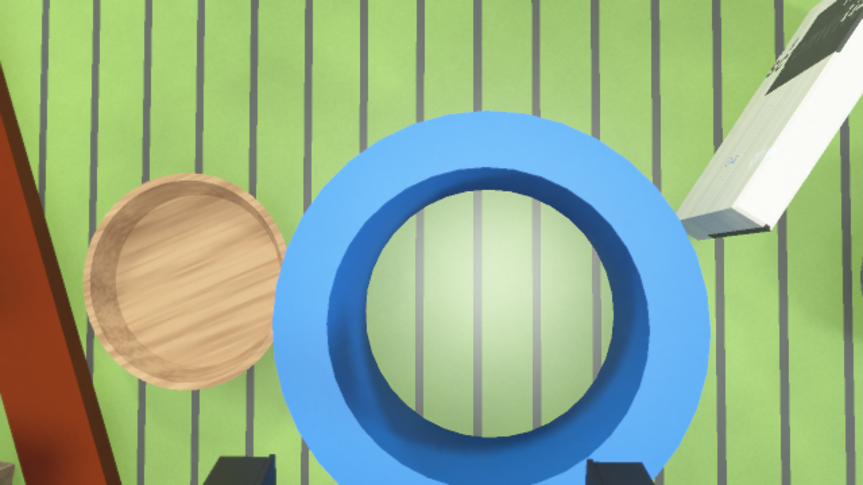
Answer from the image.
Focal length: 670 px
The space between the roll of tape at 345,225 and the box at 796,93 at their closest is 0.4 inches.
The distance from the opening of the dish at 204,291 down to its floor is 0.3 inches.
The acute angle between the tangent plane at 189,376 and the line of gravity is 26°.
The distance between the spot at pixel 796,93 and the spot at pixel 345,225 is 4.3 inches.
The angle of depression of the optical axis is 84°.
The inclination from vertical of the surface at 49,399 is 90°.
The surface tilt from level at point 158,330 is 0°.
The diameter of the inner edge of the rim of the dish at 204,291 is 2.4 inches.
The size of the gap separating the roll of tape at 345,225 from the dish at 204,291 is 0.3 inches.
